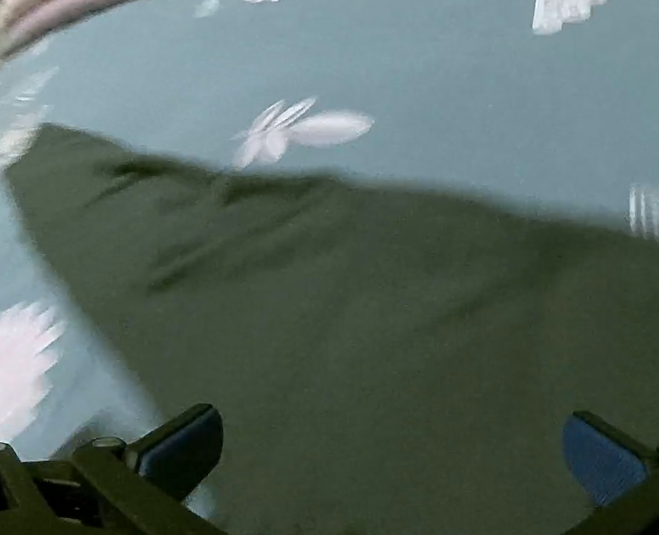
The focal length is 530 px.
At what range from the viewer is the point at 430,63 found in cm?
40.7

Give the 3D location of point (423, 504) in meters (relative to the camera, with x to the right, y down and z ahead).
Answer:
(0.036, 0.095, 0.195)

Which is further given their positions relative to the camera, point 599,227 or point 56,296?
point 56,296

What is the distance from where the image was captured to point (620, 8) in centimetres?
38.1

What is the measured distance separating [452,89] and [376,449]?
27.3cm

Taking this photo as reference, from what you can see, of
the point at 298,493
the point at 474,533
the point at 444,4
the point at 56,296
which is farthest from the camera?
the point at 444,4

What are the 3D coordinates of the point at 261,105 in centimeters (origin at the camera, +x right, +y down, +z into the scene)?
(-6.2, -14.2, 45.4)

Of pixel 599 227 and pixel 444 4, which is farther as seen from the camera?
pixel 444 4

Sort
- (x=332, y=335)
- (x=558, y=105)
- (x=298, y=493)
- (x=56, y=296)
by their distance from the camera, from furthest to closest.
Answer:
(x=56, y=296) > (x=558, y=105) > (x=332, y=335) > (x=298, y=493)

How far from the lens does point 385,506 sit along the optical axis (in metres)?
0.200

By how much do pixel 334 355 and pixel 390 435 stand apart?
5.3cm

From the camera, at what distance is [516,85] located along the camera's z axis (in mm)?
353

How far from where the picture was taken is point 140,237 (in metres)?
0.386

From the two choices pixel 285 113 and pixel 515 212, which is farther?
pixel 285 113

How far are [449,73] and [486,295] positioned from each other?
21.8 centimetres

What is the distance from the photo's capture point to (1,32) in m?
1.316

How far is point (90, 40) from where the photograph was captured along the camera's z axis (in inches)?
35.53

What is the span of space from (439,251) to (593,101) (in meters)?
0.165

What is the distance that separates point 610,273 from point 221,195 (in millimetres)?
266

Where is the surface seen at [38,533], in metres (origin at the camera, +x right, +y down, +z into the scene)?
(-0.039, 0.033, 0.055)

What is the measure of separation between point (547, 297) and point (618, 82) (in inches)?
7.74

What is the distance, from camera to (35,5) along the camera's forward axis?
3.866ft

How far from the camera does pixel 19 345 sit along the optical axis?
37.8cm
